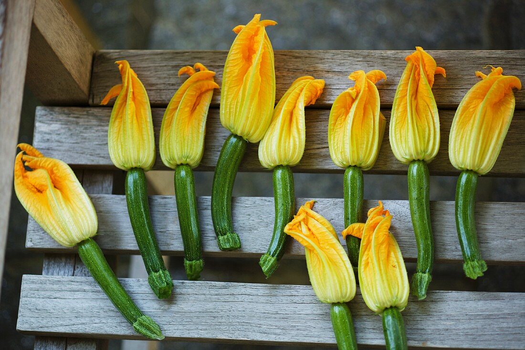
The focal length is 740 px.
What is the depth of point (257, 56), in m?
0.560
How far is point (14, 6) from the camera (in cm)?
47.2
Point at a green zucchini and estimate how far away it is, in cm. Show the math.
Pixel: (421, 225)
Edge pixels: (418, 160), (424, 298)
Size in pixels = √((424 − 418)² + (298 − 160)²) = 138 px
Physical size ≈ 10.3 cm
Depth = focal length × physical size ÷ size in pixels = 740 × 10.3 ÷ 138 = 55.2 cm
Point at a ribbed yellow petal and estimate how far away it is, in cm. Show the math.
Pixel: (248, 82)
Edge pixels: (245, 138), (255, 15)
Size in pixels = √((255 − 245)² + (138 − 15)²) = 123 px
Physical size ≈ 9.5 cm
Depth = focal length × physical size ÷ size in pixels = 740 × 9.5 ÷ 123 = 57.2 cm
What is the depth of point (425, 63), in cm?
56.6
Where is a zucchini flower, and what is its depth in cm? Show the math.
Pixel: (416, 151)
Edge pixels: (416, 48), (423, 298)
Size in pixels = √((423 − 416)² + (298 − 48)²) = 250 px
Physical size ≈ 18.8 cm
Depth = focal length × physical size ÷ size in pixels = 740 × 18.8 ÷ 250 = 55.6 cm
